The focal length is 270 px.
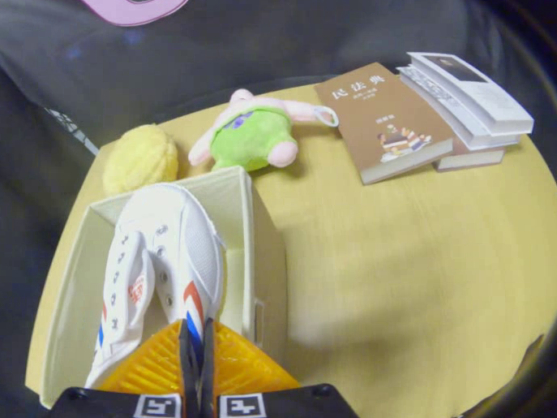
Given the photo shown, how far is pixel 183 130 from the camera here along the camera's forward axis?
23.36 inches

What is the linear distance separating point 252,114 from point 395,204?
25.7cm

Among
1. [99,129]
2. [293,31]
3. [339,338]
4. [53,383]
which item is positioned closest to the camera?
[53,383]

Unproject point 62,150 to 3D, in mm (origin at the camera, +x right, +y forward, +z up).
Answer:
(-693, 648, 243)

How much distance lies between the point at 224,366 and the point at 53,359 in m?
0.214

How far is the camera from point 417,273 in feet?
1.020

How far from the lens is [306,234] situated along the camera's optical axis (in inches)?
14.75

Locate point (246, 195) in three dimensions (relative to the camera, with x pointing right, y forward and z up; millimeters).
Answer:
(-26, 212, 13)

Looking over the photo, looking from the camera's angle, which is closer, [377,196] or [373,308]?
[373,308]

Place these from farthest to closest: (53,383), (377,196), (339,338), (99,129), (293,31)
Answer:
(99,129), (293,31), (377,196), (339,338), (53,383)

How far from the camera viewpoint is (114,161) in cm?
42.2

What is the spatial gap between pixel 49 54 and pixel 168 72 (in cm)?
38.4

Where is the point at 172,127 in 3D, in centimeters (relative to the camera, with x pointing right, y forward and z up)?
(-25.8, 61.4, 24.4)

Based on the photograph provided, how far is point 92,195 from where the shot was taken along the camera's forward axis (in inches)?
21.82

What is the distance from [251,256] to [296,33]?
2.175 ft

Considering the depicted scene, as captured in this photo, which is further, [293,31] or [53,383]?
[293,31]

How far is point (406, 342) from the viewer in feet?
0.873

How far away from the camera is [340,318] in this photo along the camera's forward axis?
30.4 centimetres

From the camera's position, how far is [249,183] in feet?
0.738

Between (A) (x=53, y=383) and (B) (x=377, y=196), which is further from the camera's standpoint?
(B) (x=377, y=196)

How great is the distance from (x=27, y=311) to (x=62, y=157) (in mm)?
587

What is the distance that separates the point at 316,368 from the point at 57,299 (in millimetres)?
310

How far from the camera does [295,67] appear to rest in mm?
638
